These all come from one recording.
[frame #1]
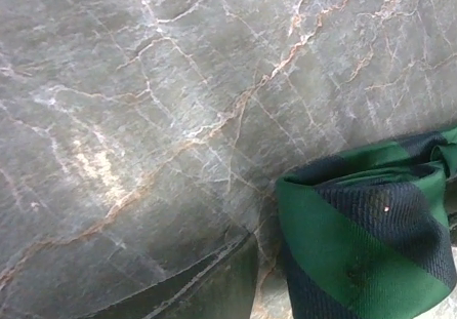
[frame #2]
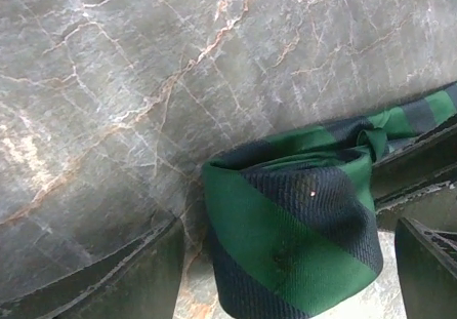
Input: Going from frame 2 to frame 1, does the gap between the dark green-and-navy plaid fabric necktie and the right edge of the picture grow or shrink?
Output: Shrink.
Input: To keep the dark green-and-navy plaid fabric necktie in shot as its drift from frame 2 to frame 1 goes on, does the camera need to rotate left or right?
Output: Right.
